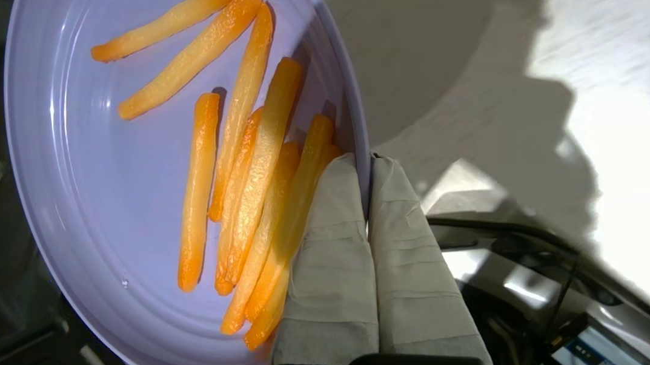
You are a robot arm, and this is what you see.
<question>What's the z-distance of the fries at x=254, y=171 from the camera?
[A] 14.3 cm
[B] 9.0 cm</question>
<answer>A</answer>
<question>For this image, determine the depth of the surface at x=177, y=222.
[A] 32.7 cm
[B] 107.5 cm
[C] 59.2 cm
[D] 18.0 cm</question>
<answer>D</answer>
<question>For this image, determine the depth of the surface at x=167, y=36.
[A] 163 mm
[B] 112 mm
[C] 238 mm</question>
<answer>A</answer>
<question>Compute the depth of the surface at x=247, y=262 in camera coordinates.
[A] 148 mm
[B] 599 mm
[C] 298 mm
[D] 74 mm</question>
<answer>A</answer>
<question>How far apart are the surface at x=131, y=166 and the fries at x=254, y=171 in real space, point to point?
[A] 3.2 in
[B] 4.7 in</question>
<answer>A</answer>
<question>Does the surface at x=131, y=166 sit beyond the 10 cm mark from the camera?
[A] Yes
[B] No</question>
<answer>A</answer>
